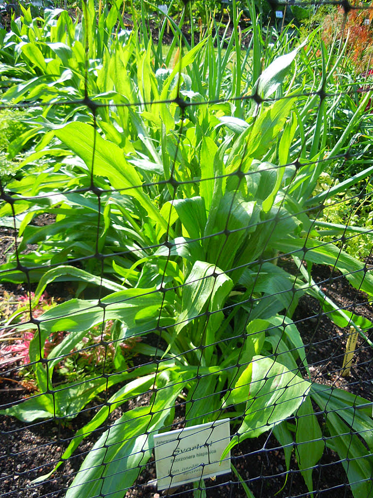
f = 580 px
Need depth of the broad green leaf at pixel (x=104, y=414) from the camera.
The camera is 83.2 cm from the broad green leaf at pixel (x=104, y=414).
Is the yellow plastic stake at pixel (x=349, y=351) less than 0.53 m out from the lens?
no
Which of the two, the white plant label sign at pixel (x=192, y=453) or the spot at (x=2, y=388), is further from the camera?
The spot at (x=2, y=388) is further.
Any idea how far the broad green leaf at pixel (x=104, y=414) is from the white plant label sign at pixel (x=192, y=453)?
About 13.6 cm.
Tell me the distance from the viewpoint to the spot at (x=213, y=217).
Around 88.8 cm.
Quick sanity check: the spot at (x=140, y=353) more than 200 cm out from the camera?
no
